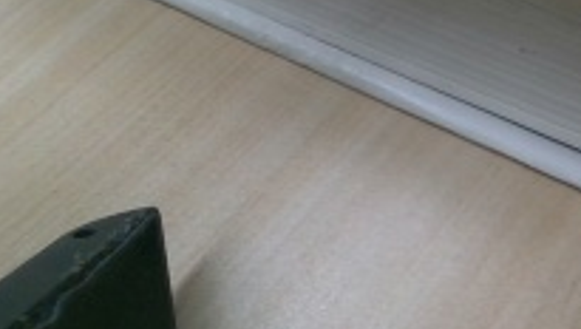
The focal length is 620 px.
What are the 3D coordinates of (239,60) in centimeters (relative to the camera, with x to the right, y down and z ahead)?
(-0.9, -2.0, 12.7)

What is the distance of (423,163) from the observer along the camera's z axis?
0.110m

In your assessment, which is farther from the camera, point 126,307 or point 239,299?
point 239,299

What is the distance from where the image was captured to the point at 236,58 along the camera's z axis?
127 millimetres

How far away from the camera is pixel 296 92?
0.121m

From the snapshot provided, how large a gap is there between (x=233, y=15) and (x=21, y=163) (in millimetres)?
48

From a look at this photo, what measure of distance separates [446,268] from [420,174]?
1.8 centimetres

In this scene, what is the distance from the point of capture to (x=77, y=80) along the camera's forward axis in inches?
5.09

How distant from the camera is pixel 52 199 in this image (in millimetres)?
117

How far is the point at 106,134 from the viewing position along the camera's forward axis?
0.122 metres

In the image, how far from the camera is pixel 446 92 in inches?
4.47

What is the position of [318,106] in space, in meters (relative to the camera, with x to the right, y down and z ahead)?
(0.006, -0.011, 0.119)

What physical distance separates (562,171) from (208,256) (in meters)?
0.064

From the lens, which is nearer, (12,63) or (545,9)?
(545,9)

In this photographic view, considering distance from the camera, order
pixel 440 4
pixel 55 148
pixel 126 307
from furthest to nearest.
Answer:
pixel 55 148 → pixel 440 4 → pixel 126 307

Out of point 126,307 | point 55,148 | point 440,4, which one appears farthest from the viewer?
point 55,148

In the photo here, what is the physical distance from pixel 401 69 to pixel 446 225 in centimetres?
3.2

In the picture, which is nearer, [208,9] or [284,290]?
[284,290]

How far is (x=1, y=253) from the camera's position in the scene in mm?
113

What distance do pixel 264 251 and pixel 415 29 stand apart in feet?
0.151

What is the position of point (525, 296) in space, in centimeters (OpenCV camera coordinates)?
(3.8, 2.2, 9.5)

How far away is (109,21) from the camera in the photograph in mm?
136
